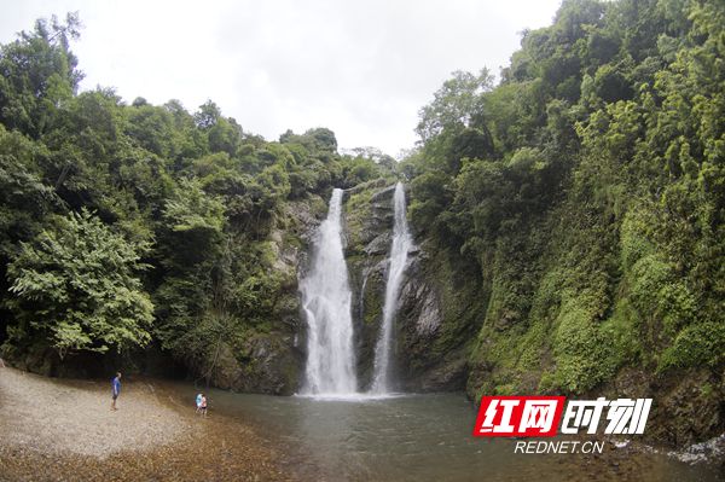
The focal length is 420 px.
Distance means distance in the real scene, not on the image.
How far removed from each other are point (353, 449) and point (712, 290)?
10.9 metres

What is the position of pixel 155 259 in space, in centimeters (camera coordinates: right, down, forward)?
(-1173, 103, 2391)

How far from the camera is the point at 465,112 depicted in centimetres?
2500

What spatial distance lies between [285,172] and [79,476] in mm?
28166

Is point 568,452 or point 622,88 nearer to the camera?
point 568,452

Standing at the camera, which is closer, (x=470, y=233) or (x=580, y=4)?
(x=580, y=4)

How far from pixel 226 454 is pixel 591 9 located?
24.4m

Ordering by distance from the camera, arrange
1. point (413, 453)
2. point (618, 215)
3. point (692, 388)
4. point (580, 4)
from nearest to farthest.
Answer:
1. point (692, 388)
2. point (413, 453)
3. point (618, 215)
4. point (580, 4)

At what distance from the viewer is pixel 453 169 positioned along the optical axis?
27.2 m

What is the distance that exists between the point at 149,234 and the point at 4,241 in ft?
19.6

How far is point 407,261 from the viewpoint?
92.2 feet

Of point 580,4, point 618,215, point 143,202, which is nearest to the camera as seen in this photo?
point 618,215

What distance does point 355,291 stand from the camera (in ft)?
93.4

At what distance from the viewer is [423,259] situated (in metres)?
27.6

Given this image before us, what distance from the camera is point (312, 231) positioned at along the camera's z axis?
33.5 m

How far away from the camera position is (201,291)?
77.4 ft

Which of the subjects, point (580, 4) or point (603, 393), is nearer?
point (603, 393)

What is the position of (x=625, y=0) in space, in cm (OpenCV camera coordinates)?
(1146, -1049, 1842)

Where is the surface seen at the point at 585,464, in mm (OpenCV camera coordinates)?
(5452, 5467, 10328)

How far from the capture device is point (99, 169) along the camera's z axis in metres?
22.7

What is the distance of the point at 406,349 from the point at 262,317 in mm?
8752

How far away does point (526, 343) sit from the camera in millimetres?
17812

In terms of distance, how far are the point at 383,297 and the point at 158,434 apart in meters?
16.2
